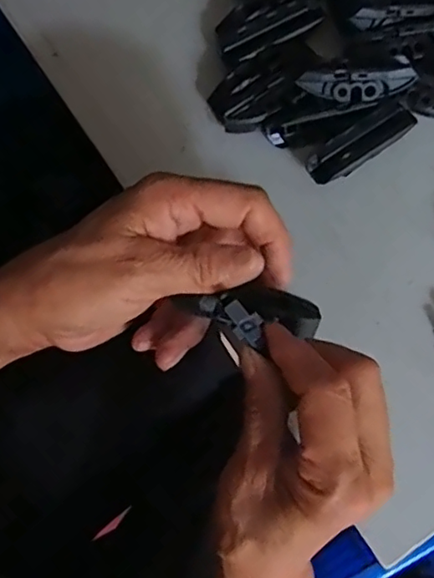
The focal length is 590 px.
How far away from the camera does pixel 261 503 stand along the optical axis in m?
0.243

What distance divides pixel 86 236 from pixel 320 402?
0.118 m

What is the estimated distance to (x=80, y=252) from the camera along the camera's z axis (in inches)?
9.87

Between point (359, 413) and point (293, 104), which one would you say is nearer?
point (359, 413)

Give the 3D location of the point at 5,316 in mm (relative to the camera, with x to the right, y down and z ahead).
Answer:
(-88, 12, 259)

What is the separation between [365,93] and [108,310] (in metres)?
0.198

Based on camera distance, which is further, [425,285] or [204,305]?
[425,285]

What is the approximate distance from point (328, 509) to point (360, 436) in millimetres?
32

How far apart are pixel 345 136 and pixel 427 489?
208mm

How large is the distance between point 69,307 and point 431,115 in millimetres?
243

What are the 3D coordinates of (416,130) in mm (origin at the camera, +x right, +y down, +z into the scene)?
(124, -98, 356)

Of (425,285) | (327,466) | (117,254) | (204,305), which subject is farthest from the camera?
(425,285)

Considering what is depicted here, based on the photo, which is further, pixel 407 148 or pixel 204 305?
pixel 407 148

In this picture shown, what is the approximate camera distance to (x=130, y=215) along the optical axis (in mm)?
253

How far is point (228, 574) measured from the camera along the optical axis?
262mm

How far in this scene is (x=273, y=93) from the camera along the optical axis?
0.353 metres

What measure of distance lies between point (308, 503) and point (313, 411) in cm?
3.5

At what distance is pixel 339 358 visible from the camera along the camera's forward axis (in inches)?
9.94

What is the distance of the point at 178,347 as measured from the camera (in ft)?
0.909

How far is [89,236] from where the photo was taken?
0.252 m

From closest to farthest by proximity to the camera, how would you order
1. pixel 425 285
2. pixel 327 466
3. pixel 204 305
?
pixel 327 466, pixel 204 305, pixel 425 285

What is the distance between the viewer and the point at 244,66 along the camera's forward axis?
14.09 inches

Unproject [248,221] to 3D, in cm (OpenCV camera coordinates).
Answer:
(1.5, -3.0, 26.3)
